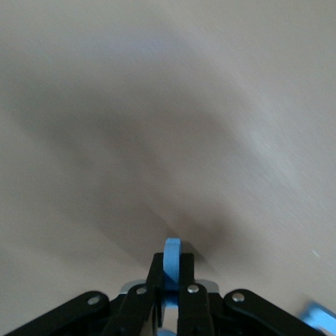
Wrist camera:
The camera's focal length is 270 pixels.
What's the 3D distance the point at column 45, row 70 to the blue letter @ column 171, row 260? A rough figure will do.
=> approximately 117 millimeters
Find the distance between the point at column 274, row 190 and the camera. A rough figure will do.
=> approximately 147 millimeters
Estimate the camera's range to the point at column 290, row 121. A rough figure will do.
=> approximately 139 millimeters
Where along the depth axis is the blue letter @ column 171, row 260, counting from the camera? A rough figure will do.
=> approximately 136 millimeters
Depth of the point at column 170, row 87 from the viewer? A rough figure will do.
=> approximately 141 millimeters
